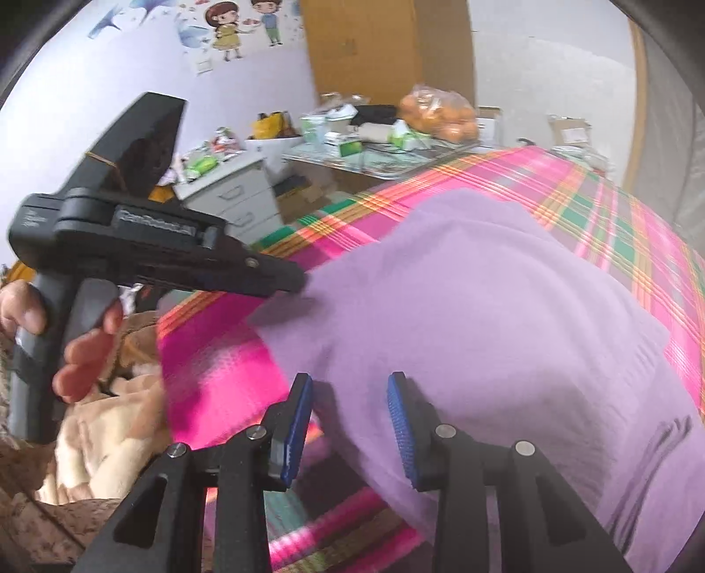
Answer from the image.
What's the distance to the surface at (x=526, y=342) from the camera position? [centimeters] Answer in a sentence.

From the lens, the surface at (x=526, y=342) is about 12.1 centimetres away.

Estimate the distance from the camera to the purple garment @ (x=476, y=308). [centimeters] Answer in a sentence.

The distance between the camera and the purple garment @ (x=476, y=308) comes out to 14.3 centimetres.

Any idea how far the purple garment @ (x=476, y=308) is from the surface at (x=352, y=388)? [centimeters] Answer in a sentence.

The real-world distance between the purple garment @ (x=476, y=308) and the surface at (x=352, y=388) is approximately 8.2 centimetres.

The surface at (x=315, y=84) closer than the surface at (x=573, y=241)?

no

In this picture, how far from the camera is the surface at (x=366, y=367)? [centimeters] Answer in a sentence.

From the viewpoint of this photo, the surface at (x=366, y=367) is 13.6 centimetres away.

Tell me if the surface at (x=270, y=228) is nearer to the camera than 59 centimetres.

no

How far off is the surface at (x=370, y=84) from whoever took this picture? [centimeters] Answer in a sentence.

The distance between the lens and the surface at (x=370, y=84) is 100.2 centimetres.

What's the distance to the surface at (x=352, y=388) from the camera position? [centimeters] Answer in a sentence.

By my estimate, the surface at (x=352, y=388) is 13.1 centimetres from the camera.

